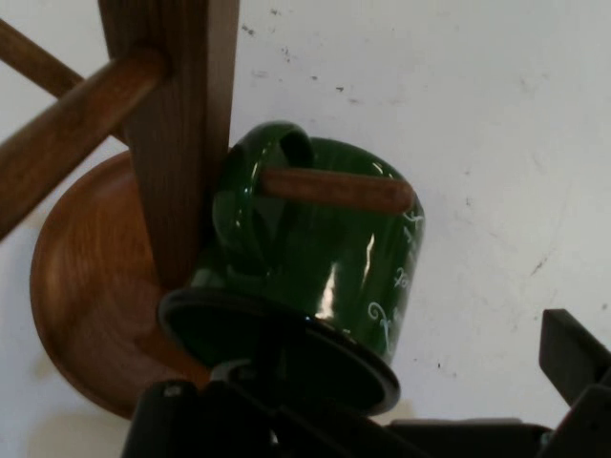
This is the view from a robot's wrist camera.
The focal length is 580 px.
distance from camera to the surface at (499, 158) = 374 millimeters
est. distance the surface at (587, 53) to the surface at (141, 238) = 338 millimeters
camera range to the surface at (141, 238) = 304 millimeters
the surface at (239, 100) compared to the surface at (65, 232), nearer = The surface at (65, 232)
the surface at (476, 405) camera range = 310 millimeters
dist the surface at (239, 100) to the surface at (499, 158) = 171 millimeters
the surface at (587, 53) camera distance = 420 millimeters
